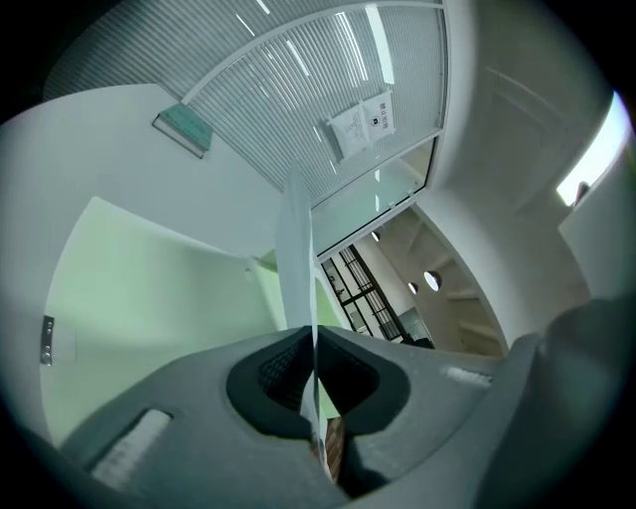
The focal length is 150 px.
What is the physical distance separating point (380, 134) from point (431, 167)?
1.14 metres

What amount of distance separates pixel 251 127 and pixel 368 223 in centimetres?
185.0

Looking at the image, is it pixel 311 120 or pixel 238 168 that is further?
pixel 311 120

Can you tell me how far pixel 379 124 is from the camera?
790 mm

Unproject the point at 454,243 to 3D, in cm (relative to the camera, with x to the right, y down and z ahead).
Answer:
(189.3, -14.1, 161.9)

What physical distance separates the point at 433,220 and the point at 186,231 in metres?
2.52

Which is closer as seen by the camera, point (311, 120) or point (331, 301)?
point (331, 301)

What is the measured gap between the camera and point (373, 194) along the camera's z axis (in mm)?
1627

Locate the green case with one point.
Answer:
[185,128]

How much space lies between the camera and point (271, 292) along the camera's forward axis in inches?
12.25

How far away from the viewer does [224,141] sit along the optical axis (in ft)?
1.72

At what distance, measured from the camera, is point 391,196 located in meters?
1.78

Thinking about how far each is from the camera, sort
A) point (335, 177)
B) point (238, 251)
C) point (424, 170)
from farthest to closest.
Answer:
point (424, 170) → point (335, 177) → point (238, 251)

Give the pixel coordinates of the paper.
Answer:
(294, 248)

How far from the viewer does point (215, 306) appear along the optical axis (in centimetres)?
17.7

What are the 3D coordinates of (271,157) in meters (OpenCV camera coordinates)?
(-0.260, -0.561, 0.769)

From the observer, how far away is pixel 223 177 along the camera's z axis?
0.39m

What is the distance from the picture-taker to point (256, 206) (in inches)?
19.64

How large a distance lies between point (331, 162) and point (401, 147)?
2.292 ft
